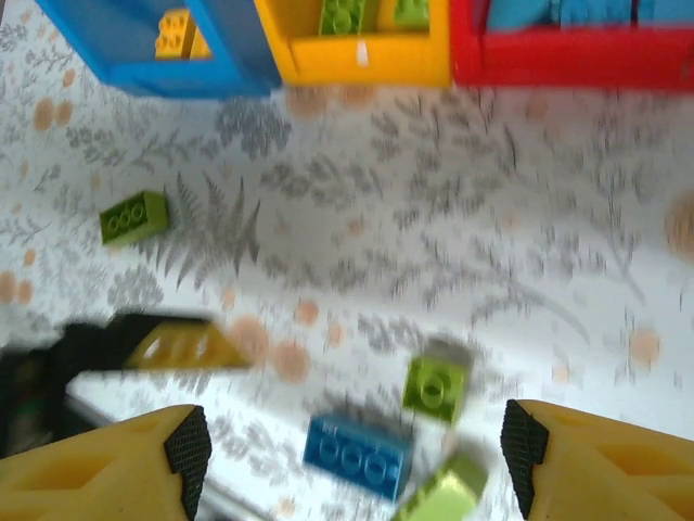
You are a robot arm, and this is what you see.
Should you shift left or right to be lined up with the orange-yellow bin at x=392, y=54? Answer: right
In the wrist image, what vertical offset does the orange-yellow bin at x=392, y=54 have from the end effector's pointing axis (cm)? No need to be exact. Answer: 8 centimetres up
Estimate the vertical offset, in the end effector's frame, from the end-effector axis to the green lego at x=343, y=16. (in cm) No need to be exact. Answer: 10 centimetres up
Robot, how far up or down in your own frame do you need to shift to line up with the red rectangular plastic bin at x=648, y=59 (cm)? No need to be exact. Answer: 7 centimetres up
Question for the scene: gripper goes 15 centimetres ahead in its facing direction — is the green brick at x=138, y=217 still beyond it? Write 1 for yes and 0 for no. Answer: 1
Is the green brick at x=138, y=217 on the gripper's right or left side? Answer: left
